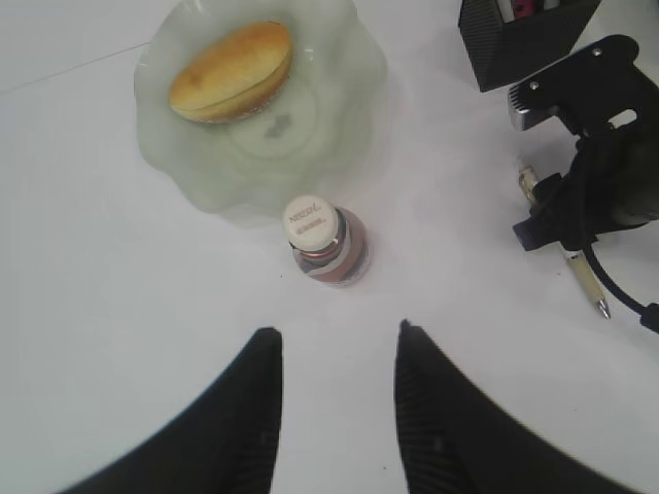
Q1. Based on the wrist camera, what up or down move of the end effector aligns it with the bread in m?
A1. 0.039 m up.

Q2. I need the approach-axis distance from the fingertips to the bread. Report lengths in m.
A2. Close to 0.342 m.

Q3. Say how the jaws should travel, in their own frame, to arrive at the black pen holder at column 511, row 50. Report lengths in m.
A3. It's 0.135 m right, 0.060 m up and 0.315 m forward.

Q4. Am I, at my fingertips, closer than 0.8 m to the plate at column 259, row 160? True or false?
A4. true

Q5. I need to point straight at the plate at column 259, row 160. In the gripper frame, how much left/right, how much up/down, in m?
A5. The alignment correction needed for the plate at column 259, row 160 in the gripper frame is 0.071 m left and 0.037 m down.

